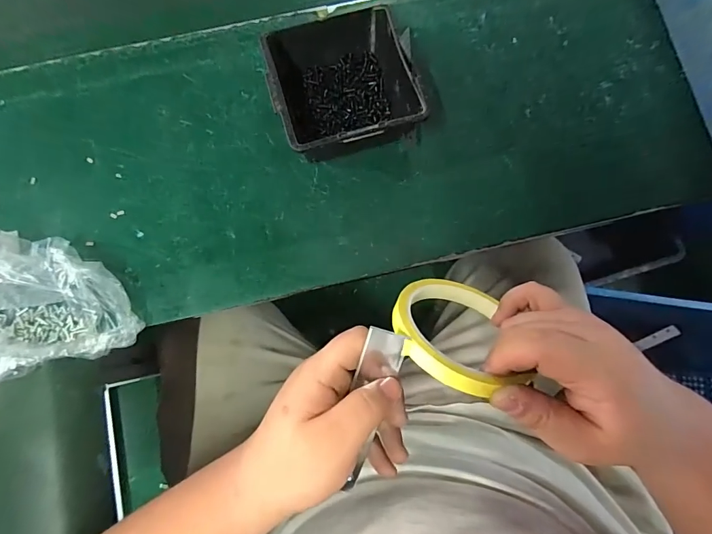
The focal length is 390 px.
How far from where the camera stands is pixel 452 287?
11.58 inches

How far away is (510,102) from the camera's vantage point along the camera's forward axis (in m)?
0.393

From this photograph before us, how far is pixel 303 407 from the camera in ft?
0.759

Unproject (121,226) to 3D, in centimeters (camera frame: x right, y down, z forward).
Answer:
(-21.8, -3.8, 35.1)

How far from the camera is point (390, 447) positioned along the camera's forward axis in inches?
10.44

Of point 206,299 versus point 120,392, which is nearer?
point 206,299

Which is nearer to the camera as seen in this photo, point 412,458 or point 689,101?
point 412,458

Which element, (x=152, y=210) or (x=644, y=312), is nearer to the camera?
(x=152, y=210)

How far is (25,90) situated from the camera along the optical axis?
0.368m

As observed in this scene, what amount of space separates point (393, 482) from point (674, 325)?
0.989m

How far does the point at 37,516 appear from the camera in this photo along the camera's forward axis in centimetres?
30.8

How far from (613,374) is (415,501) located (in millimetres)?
178

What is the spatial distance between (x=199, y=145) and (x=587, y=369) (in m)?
0.356

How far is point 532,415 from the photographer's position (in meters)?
0.226

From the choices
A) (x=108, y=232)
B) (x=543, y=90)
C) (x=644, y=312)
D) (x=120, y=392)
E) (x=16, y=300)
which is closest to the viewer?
(x=16, y=300)

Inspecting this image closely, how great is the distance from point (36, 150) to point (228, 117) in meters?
0.186

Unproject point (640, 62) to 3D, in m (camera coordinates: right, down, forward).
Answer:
(0.284, -0.208, 0.409)

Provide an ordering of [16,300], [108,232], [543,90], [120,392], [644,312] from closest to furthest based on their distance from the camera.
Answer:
[16,300], [108,232], [543,90], [120,392], [644,312]

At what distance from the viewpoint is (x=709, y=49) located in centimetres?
38.0

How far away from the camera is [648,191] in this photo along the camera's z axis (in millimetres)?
392

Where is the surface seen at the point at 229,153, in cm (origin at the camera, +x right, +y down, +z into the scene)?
(-12.3, -11.0, 37.0)

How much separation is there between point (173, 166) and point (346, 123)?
0.557 feet

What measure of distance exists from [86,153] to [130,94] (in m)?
0.074
